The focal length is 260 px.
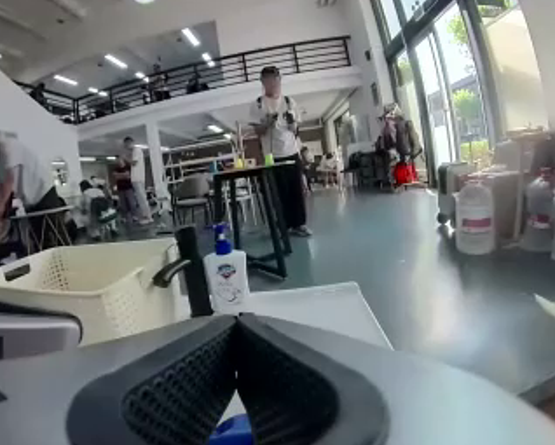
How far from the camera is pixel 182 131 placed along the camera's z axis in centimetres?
649.2

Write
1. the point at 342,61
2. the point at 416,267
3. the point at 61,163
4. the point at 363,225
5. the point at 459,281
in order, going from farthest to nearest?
1. the point at 342,61
2. the point at 61,163
3. the point at 363,225
4. the point at 416,267
5. the point at 459,281

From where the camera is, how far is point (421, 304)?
1.248 meters

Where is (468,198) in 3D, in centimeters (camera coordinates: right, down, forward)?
(125.0, -12.9, 156.9)

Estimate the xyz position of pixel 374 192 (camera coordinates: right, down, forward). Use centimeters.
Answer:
(177.1, -51.4, 474.6)

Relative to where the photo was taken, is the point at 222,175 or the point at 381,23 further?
the point at 381,23

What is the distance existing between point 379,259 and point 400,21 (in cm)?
410.1

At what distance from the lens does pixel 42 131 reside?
3.319 meters

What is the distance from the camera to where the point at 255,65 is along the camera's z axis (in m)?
5.642

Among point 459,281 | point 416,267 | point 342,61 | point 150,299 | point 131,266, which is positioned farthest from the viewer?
point 342,61

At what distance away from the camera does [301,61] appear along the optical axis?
18.427 feet

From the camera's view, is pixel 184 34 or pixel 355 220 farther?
pixel 184 34

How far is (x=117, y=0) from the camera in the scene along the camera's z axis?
15.703ft

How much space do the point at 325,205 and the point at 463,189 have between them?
268.1cm

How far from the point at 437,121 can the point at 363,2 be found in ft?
9.979

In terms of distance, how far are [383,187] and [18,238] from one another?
5488 mm

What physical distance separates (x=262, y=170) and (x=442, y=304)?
123.3 centimetres

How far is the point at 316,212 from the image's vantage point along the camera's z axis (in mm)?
3817

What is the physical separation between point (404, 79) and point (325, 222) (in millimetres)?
3336

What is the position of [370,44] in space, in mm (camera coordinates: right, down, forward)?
(1948, -3426, 4462)

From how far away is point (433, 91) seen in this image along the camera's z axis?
3473 millimetres

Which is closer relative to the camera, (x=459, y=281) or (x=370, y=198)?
(x=459, y=281)

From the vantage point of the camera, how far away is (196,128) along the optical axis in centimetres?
660.6
